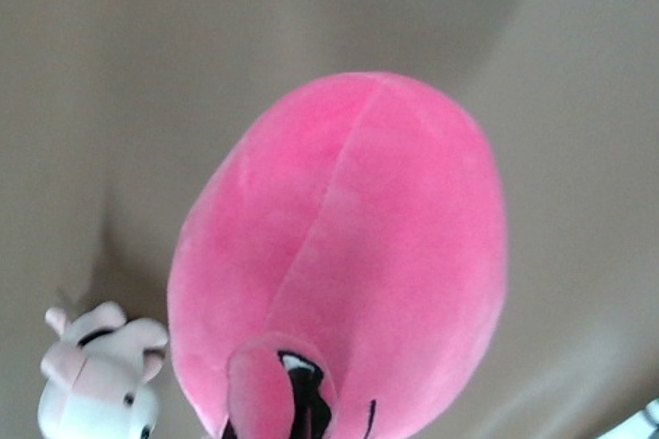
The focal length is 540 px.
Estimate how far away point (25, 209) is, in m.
0.592
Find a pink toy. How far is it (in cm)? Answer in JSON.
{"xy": [342, 265], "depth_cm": 17.5}
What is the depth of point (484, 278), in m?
0.190
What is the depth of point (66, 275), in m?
0.633
